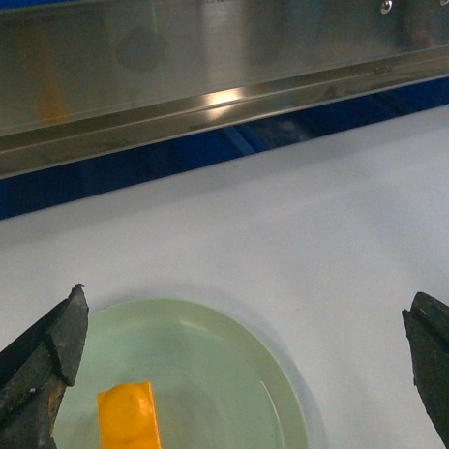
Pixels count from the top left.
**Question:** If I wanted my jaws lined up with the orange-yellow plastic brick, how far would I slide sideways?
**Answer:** 4.8 centimeters to the left

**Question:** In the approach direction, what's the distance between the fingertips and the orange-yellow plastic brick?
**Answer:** 4.2 centimeters

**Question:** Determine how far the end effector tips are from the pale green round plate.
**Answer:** 18.0 centimeters

